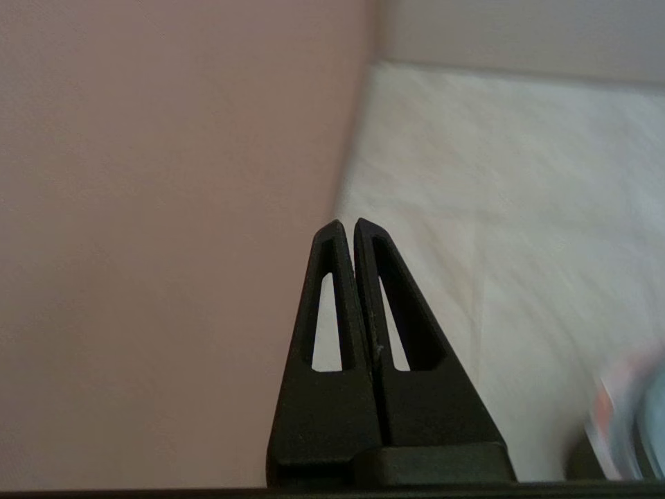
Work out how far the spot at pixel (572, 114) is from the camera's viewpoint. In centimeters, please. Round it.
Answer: It's roughly 115cm from the lens.
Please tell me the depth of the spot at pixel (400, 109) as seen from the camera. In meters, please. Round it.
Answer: It's about 1.18m away.
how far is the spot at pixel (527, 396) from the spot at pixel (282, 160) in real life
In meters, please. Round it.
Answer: Somewhere around 0.56m.
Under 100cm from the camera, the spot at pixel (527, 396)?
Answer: Yes
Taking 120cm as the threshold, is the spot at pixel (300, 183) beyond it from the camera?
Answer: No
